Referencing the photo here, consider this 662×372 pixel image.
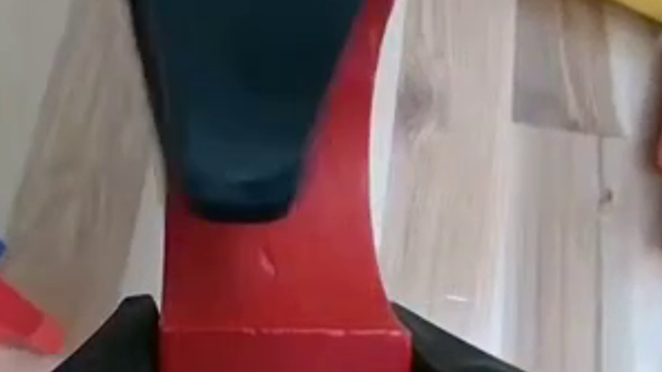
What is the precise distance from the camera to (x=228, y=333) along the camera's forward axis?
8.4 centimetres

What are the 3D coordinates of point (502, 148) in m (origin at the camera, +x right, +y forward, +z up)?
(0.061, 0.284, 0.014)

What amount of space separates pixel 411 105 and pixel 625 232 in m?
0.087

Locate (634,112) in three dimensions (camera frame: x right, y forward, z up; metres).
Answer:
(0.111, 0.296, 0.027)

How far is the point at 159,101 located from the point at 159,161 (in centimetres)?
19.4

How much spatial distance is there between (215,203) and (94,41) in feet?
0.741

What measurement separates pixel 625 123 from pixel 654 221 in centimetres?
3.9

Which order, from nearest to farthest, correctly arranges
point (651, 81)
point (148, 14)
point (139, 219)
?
point (148, 14)
point (139, 219)
point (651, 81)

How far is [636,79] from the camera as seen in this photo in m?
0.301

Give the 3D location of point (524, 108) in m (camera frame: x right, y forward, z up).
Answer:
(0.071, 0.291, 0.029)

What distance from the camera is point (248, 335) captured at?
8.4 cm

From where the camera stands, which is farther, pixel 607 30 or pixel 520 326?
pixel 607 30

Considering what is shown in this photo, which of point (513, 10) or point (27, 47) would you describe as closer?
point (27, 47)

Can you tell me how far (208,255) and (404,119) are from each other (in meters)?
0.200

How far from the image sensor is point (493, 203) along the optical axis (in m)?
0.275

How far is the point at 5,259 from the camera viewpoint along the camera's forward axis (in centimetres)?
24.3

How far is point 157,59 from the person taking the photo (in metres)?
0.073

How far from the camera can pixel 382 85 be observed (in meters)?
0.287

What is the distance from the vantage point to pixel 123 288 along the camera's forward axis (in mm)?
246

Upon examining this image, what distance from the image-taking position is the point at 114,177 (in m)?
0.260

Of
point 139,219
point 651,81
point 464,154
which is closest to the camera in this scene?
point 139,219

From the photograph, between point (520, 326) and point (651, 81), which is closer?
point (520, 326)
